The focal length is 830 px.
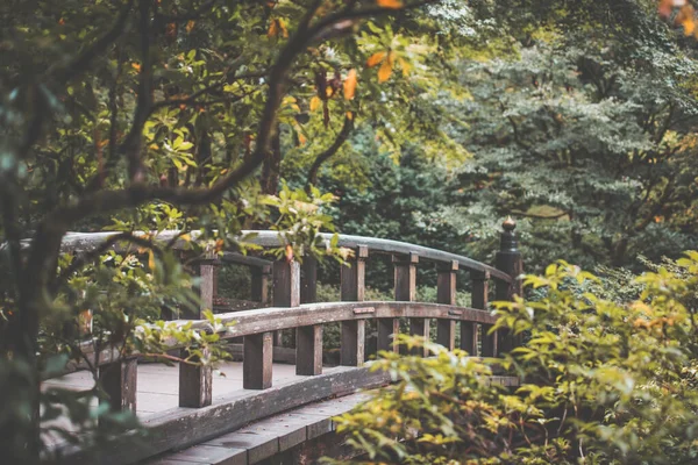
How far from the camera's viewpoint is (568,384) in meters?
3.08

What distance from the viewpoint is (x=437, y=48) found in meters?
8.27

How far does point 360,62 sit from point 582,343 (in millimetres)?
1262

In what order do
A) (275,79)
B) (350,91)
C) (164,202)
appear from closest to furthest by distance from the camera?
(275,79) < (350,91) < (164,202)

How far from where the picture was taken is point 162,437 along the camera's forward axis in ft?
12.6

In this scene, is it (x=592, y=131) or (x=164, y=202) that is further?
(x=592, y=131)

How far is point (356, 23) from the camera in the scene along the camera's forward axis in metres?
1.90

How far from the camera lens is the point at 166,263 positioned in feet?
5.90

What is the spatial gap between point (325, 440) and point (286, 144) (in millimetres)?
8078

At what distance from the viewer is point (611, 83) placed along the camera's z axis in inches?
494

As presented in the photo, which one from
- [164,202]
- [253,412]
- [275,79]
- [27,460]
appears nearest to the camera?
[27,460]

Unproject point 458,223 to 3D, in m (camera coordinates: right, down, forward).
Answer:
(1.63, -0.13, 12.41)

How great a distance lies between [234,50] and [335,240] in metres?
2.71

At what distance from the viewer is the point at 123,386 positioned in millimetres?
3621

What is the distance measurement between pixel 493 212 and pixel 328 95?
986cm

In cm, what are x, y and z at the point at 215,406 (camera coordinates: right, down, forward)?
(-69, 90, 430)

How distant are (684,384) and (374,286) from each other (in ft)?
35.7

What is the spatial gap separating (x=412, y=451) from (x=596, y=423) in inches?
159

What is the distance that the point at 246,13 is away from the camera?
3672 mm

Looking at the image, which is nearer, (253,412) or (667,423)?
(667,423)

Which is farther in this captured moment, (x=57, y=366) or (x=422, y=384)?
(x=422, y=384)

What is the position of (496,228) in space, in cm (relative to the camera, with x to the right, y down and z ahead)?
(211, -6, 1196)

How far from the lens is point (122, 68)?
2922mm
